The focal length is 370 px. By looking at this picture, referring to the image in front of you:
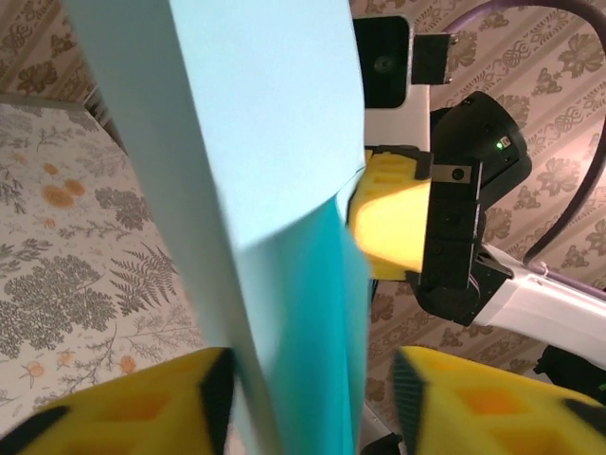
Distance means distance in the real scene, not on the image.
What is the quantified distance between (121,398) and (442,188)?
0.574 ft

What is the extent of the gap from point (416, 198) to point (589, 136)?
583 mm

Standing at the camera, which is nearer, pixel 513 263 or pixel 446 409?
pixel 446 409

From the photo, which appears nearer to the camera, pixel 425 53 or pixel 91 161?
pixel 425 53

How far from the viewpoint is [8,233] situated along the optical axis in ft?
1.335

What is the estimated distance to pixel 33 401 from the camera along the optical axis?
0.323 metres

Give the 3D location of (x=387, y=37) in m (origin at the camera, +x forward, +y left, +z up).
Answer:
(0.170, -0.038, 0.088)

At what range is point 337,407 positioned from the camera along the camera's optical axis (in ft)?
0.318

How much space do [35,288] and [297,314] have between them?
41.8 cm

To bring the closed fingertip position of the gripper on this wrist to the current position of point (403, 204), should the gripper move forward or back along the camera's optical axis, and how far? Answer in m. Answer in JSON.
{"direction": "forward", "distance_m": 0.033}

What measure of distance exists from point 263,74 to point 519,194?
2.045ft

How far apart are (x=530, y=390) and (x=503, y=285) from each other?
0.260 metres

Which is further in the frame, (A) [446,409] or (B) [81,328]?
(B) [81,328]

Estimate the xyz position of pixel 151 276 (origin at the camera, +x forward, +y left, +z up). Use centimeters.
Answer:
(53.8, 22.7, -7.0)

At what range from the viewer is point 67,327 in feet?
1.279

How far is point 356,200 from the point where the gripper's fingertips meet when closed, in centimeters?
5.2

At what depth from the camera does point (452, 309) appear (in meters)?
0.287

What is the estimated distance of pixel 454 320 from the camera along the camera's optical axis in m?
0.295

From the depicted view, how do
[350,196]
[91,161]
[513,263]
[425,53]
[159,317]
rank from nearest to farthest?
[350,196]
[425,53]
[513,263]
[159,317]
[91,161]

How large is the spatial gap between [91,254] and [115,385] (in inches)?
18.68

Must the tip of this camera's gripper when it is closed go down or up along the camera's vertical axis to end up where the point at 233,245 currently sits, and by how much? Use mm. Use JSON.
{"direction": "up", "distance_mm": 31}

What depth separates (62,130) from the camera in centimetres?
59.9

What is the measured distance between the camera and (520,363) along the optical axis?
685 millimetres

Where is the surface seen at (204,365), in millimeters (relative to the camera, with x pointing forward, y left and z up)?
(79, 22, -29)

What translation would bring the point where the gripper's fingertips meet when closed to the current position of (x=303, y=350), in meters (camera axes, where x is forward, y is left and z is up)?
(-0.002, 0.002, 0.004)

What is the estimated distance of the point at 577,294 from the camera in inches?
12.82

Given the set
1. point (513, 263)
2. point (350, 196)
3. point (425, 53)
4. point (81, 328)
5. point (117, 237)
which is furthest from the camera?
point (117, 237)
